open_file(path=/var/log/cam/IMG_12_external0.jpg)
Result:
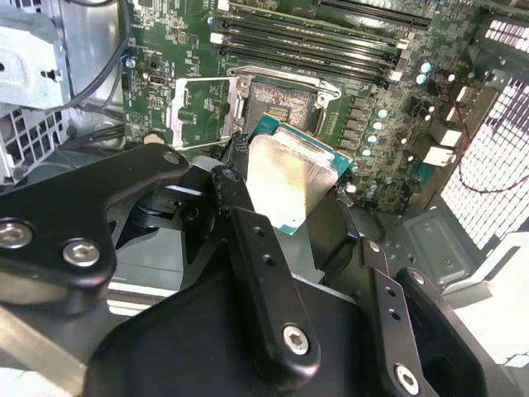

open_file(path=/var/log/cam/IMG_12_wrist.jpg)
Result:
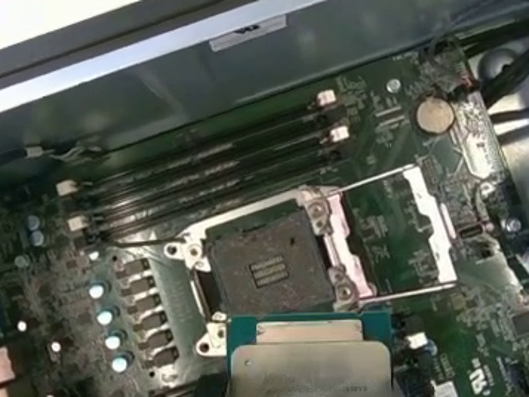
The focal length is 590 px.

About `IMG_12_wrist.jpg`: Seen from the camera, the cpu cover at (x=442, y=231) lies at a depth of 27.6 centimeters.
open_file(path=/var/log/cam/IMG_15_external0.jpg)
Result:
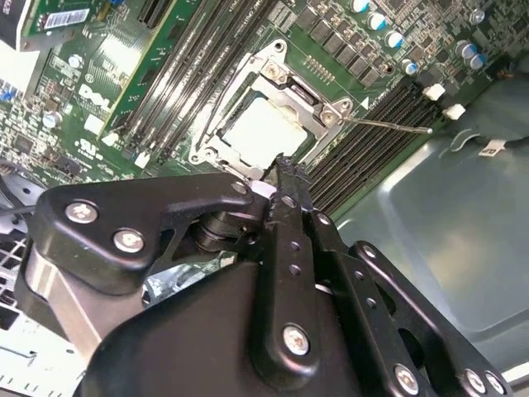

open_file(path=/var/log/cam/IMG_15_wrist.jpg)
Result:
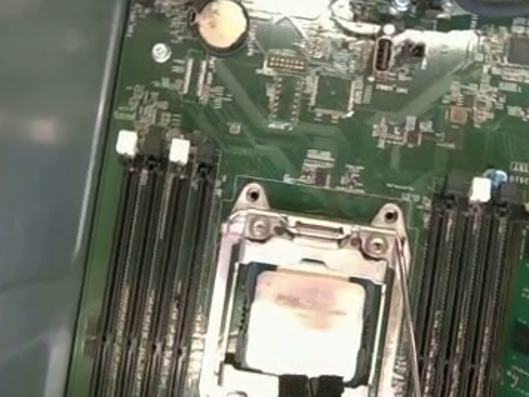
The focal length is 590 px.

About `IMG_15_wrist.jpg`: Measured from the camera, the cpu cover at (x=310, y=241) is 23.1 centimeters away.
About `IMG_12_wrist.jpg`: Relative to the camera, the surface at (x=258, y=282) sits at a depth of 32.1 centimeters.
